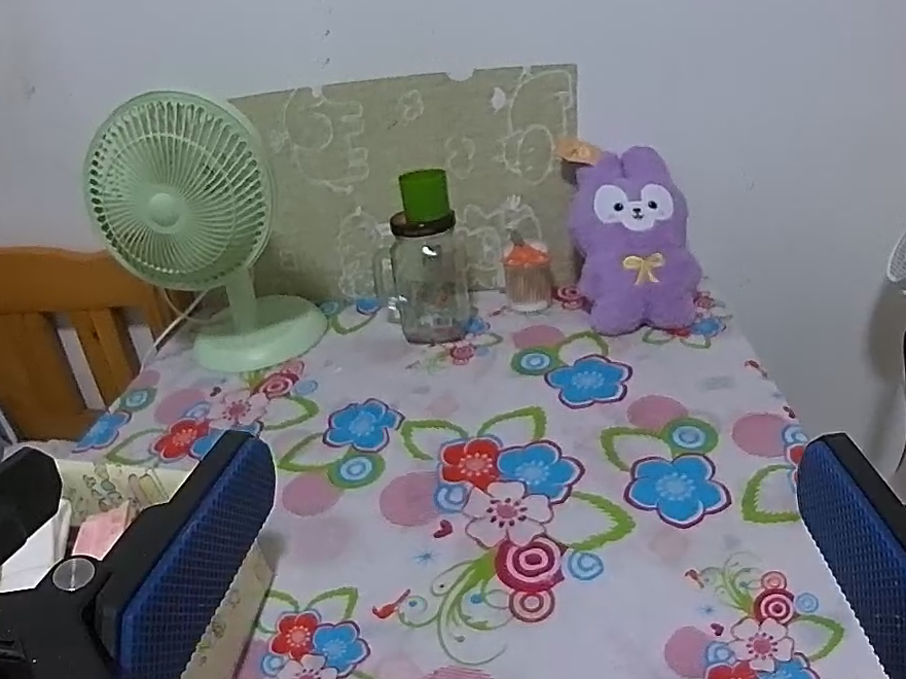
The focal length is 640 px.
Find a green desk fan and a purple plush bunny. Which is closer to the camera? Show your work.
Green desk fan: pixel (176, 177), depth ~ 53.7 cm
Purple plush bunny: pixel (627, 218), depth ~ 69.7 cm
Depths: 53.7 < 69.7
Closer: green desk fan
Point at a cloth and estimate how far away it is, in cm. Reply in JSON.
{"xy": [558, 641], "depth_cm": 33.2}
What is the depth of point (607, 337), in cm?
68.3
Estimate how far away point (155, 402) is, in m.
0.60
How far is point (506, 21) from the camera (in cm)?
71.4
